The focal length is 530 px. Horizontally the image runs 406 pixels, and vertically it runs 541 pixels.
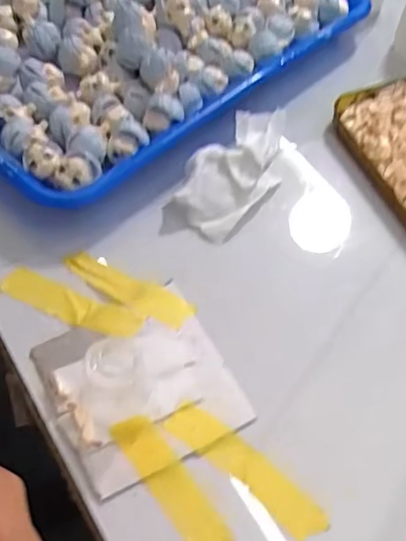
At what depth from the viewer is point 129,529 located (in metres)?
0.236

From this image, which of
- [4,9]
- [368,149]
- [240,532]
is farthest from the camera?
[4,9]

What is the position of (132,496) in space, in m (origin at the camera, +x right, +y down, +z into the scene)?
(-0.034, 0.110, 0.243)

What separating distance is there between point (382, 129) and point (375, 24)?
14.5cm

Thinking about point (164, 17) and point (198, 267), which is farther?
point (164, 17)

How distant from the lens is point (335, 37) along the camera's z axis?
438mm

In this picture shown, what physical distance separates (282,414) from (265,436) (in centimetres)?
1.5

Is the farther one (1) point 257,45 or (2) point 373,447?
(1) point 257,45

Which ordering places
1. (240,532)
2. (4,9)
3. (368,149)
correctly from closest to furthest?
(240,532) < (368,149) < (4,9)

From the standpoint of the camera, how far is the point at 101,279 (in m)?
0.312

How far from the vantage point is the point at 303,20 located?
17.10 inches

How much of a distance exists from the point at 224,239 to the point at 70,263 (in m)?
0.096

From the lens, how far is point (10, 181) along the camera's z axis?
1.053ft

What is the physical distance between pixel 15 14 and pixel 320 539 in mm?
408

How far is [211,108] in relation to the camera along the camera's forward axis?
0.369m

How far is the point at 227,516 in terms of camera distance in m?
0.241

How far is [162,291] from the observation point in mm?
306

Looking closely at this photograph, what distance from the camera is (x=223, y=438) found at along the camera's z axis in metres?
0.260

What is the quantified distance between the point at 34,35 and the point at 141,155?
0.467 feet

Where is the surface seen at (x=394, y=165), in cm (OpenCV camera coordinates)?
(13.1, -6.9, 36.7)

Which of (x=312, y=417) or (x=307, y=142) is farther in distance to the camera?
(x=307, y=142)

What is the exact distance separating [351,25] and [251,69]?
4.35 inches

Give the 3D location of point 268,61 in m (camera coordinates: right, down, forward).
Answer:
(0.048, -0.147, 0.401)
